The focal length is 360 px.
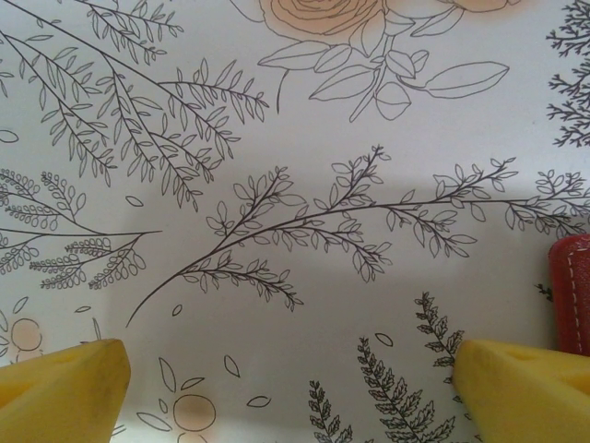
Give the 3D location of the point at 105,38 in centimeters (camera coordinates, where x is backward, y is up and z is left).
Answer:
(-10.5, 5.4, 5.7)

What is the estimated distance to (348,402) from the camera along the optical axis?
0.10 meters

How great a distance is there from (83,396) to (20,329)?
0.171 feet

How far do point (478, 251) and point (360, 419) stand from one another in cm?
5.4

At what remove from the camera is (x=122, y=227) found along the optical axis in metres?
0.10

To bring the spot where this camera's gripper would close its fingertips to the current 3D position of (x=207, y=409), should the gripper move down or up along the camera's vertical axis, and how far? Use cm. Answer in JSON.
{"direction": "down", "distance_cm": 1.9}

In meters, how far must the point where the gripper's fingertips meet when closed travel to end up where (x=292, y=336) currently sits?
0.006

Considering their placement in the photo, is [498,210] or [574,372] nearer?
[574,372]

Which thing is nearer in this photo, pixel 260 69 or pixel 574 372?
pixel 574 372

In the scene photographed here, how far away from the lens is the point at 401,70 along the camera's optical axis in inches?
3.69

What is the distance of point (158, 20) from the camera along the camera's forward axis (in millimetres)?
103

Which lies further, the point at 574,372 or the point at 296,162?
the point at 296,162

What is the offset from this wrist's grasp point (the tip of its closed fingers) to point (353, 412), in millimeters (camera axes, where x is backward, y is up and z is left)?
(-2, -17, -13)

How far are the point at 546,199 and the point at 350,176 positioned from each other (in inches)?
1.93

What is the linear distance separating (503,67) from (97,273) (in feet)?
0.41

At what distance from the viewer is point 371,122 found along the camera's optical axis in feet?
0.31

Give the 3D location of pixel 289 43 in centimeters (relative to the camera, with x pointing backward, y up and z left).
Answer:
(-9.8, 4.9, 0.2)

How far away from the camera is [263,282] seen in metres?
0.10

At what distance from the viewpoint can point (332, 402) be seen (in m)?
0.10

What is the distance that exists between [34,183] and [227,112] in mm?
64

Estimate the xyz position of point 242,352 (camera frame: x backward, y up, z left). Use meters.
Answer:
(-0.100, -0.036, 0.015)

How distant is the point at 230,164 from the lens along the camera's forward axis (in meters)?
0.10

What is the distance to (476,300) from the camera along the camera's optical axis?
91 millimetres

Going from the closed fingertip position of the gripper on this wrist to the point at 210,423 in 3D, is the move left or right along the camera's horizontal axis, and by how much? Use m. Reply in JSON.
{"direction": "left", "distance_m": 0.027}
